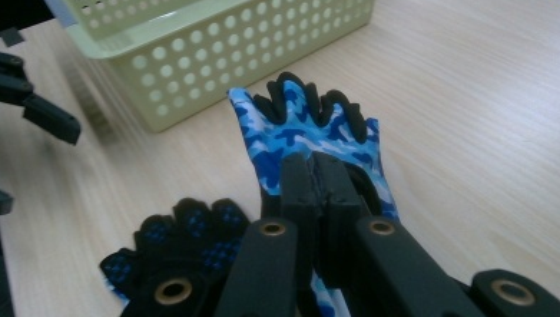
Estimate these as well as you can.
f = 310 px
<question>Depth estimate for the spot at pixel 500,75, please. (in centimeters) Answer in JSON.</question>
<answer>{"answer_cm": 28.3}</answer>
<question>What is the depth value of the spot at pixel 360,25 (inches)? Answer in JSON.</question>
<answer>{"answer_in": 13.5}</answer>
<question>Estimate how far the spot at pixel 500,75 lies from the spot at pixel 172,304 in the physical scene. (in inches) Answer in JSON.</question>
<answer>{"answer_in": 13.1}</answer>
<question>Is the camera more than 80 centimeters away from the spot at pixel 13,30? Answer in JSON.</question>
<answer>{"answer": false}</answer>
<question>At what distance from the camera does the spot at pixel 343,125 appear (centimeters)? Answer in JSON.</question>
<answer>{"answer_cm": 15.0}</answer>
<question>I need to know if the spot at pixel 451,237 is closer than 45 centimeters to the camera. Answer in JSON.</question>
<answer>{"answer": true}</answer>
